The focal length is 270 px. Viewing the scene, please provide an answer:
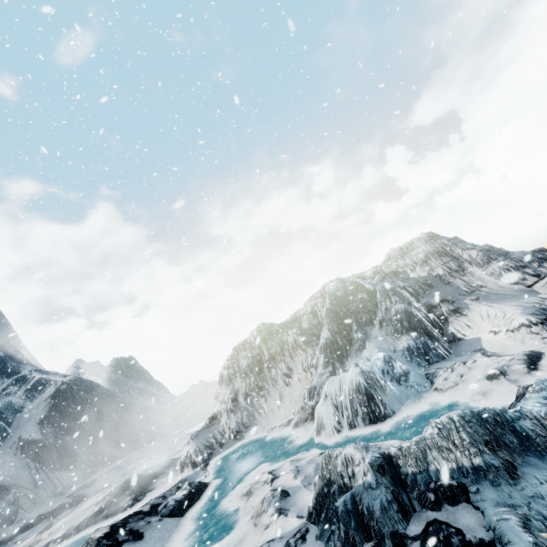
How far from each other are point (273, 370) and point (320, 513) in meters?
12.2

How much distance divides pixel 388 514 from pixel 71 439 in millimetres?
33791

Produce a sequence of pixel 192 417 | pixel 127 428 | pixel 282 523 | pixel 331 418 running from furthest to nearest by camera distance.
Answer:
pixel 192 417, pixel 127 428, pixel 331 418, pixel 282 523

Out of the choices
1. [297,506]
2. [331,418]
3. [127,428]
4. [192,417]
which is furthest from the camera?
[192,417]

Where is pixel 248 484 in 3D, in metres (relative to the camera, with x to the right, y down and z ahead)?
(-0.77, 6.42, 8.33)

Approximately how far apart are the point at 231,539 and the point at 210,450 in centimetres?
787

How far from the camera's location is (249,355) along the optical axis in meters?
18.0

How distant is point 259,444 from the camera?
12.1 meters

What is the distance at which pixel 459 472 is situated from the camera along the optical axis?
365 centimetres

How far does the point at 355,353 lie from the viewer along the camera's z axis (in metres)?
12.9

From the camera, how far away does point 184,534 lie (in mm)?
7379

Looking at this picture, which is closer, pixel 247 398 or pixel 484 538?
pixel 484 538

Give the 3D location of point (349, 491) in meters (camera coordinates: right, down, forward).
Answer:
(1.21, 3.43, 4.31)

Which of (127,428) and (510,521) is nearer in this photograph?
(510,521)

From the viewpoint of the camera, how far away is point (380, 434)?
7809 mm

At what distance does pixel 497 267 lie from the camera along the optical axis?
13.6m

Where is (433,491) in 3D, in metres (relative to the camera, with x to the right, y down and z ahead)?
(2.11, 2.87, 3.61)

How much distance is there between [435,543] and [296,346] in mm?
14338

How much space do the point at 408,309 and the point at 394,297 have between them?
4.58ft

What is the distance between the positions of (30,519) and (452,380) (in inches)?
963

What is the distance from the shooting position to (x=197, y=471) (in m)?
11.9

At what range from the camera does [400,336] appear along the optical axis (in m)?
12.1
